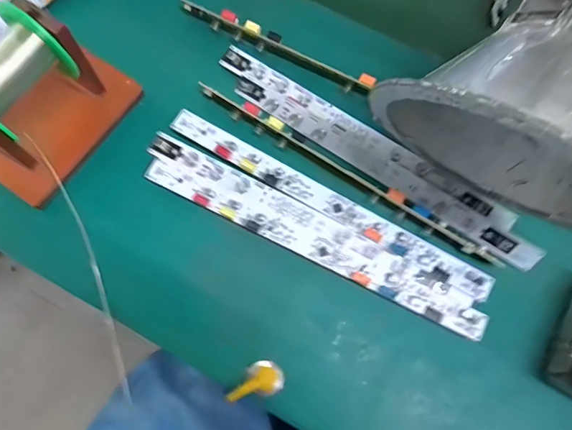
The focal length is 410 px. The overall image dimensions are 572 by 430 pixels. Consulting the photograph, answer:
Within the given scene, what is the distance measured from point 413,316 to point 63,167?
0.313 m

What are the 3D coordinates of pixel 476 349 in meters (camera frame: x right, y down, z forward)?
(0.148, 0.105, 0.328)

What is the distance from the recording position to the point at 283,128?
354 millimetres

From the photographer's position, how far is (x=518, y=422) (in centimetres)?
31.0

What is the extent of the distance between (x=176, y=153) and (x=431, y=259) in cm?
23.0

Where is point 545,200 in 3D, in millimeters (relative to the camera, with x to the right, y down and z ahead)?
(187, -11, 307)

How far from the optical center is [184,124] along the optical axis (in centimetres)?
35.9

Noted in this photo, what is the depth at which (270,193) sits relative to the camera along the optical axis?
347mm

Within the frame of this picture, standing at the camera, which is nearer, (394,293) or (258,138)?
(394,293)

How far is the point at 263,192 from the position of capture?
346 millimetres

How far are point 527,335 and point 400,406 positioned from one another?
0.117 meters

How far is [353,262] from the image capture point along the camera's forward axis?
0.331m

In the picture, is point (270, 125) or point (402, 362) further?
point (270, 125)

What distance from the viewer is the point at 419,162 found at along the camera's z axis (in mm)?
357

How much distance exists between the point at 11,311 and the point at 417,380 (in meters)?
1.015

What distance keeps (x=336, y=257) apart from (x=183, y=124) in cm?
17.5

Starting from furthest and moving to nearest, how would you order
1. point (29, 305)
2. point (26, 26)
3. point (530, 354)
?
point (29, 305)
point (530, 354)
point (26, 26)

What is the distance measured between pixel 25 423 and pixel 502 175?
1103 mm

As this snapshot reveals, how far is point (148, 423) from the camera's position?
15.89 inches

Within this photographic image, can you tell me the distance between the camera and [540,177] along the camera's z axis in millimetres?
310

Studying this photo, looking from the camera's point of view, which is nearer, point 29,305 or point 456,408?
point 456,408

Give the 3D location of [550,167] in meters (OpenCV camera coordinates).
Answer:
(0.189, -0.034, 0.305)

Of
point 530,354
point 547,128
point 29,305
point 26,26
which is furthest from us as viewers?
point 29,305
